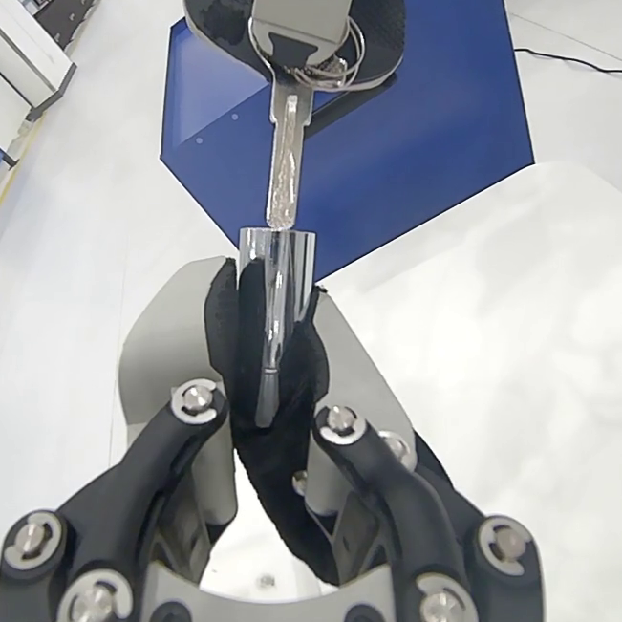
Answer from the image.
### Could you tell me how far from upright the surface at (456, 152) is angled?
approx. 6 deg

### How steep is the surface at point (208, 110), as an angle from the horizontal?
approx. 3 deg

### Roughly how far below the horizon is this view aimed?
approx. 44 deg

